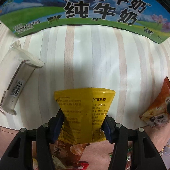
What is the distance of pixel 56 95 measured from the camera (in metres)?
0.094

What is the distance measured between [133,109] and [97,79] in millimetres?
86

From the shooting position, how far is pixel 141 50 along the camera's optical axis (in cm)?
12.3

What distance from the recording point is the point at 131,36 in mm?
124

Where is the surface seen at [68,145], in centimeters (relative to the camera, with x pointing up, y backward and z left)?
(-9.9, -10.3, 2.6)

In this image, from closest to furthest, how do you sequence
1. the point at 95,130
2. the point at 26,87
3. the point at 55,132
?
the point at 55,132 < the point at 95,130 < the point at 26,87

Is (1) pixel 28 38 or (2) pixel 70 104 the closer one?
(2) pixel 70 104

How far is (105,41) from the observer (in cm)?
11.9

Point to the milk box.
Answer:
(94,15)

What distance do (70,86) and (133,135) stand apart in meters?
0.104

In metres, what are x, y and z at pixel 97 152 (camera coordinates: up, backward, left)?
(-0.135, -0.117, -0.027)

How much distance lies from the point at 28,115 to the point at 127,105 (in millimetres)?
174

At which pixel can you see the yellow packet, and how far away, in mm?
[83, 115], 87 mm

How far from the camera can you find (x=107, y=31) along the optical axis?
0.396 feet

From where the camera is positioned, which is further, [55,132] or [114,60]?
[114,60]

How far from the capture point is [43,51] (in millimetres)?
115

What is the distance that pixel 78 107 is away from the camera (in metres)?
0.088

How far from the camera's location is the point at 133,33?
127 mm

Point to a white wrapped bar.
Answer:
[14,83]

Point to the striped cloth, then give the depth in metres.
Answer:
[94,58], 0.117 metres

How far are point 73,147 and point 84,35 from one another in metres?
0.188
